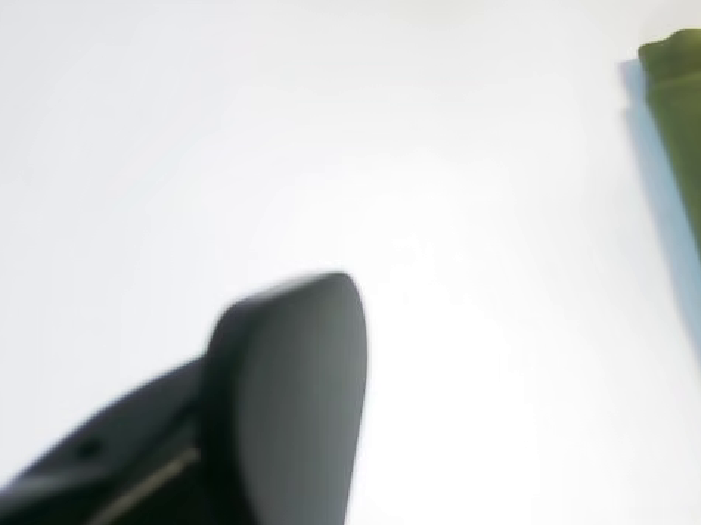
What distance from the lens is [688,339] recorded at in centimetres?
19.9

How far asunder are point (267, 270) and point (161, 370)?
0.118 feet

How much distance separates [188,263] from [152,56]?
0.191 ft

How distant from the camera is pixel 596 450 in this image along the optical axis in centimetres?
19.6

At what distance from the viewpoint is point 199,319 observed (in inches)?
8.81

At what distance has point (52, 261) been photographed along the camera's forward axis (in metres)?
0.23

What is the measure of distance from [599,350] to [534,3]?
10.1cm

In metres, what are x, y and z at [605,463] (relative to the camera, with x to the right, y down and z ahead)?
(0.064, 0.051, 0.194)

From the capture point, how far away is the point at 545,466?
19.7 cm

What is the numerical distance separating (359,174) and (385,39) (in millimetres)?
40

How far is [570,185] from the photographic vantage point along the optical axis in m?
0.22

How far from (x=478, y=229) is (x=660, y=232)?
0.162 ft

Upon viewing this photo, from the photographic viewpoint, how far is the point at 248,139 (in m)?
0.24

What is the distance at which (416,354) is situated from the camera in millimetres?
212

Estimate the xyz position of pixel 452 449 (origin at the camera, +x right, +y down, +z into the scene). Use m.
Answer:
(0.025, 0.047, 0.203)

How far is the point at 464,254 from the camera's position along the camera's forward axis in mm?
217

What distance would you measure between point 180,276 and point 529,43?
112 millimetres

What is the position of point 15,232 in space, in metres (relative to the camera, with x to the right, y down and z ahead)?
(-0.080, -0.006, 0.239)
